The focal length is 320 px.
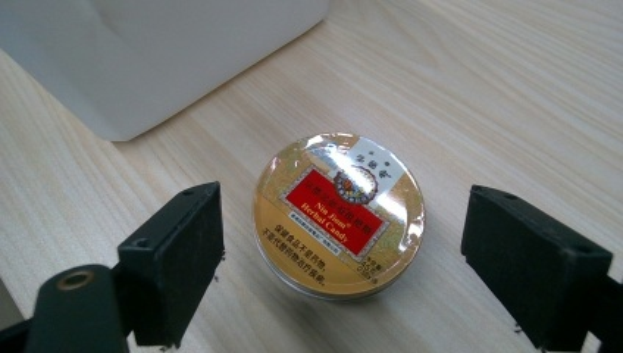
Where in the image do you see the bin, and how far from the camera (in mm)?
[147, 66], 135 mm

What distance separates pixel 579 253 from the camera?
2.45 inches

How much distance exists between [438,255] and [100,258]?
0.492 feet

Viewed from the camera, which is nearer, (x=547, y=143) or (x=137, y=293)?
(x=137, y=293)

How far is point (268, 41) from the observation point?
7.07 inches

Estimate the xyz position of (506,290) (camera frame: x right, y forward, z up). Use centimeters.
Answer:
(4.9, 8.0, -2.8)

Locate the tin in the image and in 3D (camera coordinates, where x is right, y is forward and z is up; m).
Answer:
(340, 214), at (0.012, 0.123, -0.014)

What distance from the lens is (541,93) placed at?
0.191 m

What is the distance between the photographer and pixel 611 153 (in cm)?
17.4

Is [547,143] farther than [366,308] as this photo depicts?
Yes

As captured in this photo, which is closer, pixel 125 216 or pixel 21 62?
pixel 21 62

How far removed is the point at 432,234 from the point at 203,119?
0.430 feet

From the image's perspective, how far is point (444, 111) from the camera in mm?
182

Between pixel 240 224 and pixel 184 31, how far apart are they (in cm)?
8.8

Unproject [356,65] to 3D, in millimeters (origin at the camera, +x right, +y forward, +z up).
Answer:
(28, 196, 69)

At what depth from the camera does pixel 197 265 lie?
81 mm

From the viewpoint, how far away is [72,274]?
0.061 metres

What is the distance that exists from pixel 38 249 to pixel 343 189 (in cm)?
13.5

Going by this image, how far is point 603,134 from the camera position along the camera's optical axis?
0.589ft
